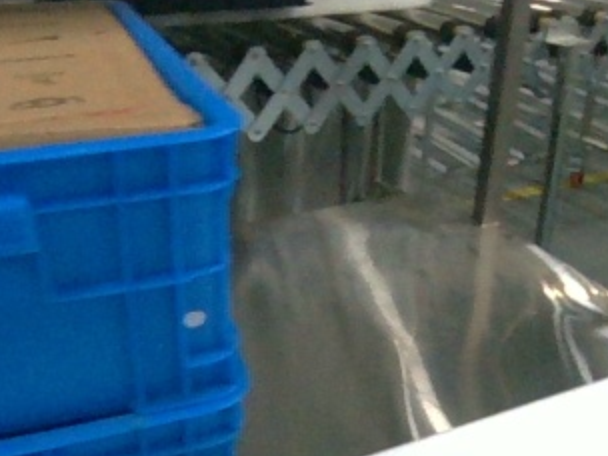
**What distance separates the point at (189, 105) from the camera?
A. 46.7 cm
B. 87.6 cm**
A.

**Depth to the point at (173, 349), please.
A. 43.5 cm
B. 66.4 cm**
A.

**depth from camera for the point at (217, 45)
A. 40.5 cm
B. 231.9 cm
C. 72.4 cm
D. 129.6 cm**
D.

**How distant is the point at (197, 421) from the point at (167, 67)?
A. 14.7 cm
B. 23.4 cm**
B.

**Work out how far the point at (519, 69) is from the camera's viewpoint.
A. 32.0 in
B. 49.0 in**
B.

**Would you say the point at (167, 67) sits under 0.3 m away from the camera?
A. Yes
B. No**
B.

